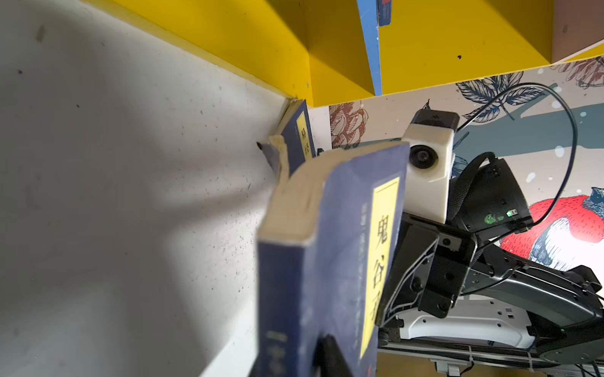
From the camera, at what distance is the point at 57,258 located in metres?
0.113

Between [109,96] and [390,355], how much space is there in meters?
1.033

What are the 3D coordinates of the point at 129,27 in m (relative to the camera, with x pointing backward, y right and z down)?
(-0.158, -0.105, -0.090)

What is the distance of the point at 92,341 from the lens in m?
0.123

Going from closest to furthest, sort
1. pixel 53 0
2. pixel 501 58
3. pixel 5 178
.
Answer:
pixel 5 178 < pixel 53 0 < pixel 501 58

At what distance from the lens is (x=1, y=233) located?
0.319 ft

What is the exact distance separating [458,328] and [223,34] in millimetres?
512

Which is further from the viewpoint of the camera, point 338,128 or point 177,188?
point 338,128

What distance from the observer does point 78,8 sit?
0.131m

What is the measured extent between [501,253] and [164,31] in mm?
419

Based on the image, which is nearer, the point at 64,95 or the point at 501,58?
the point at 64,95

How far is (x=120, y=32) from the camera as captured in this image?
152 millimetres

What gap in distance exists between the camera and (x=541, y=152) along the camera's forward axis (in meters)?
0.641

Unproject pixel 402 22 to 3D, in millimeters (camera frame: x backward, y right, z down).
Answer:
(-466, 175, -270)

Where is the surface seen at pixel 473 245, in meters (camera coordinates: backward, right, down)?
(-0.204, 0.135, 0.042)

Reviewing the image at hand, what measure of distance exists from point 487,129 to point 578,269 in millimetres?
387

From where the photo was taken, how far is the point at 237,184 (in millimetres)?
257

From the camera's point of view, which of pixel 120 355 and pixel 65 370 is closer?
pixel 65 370

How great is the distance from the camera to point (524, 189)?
25.97 inches

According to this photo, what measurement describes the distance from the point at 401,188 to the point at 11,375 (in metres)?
0.184

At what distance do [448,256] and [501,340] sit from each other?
0.314 metres

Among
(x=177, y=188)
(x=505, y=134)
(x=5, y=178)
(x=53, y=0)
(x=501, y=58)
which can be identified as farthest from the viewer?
(x=505, y=134)

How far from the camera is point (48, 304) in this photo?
0.356 feet
